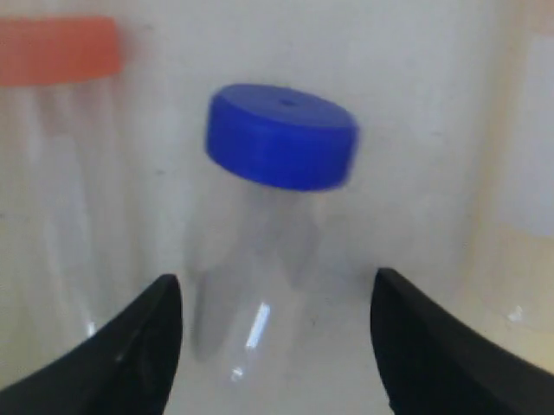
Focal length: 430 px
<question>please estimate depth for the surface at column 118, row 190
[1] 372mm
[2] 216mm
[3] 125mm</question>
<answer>3</answer>
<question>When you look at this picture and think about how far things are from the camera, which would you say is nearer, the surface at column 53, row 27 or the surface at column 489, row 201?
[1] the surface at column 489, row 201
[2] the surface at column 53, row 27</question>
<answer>2</answer>
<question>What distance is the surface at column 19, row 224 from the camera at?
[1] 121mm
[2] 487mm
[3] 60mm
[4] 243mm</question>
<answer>1</answer>
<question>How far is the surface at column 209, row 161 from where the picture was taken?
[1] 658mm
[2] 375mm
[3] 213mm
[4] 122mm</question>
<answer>4</answer>
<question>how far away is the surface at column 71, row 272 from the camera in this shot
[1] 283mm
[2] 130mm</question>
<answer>2</answer>
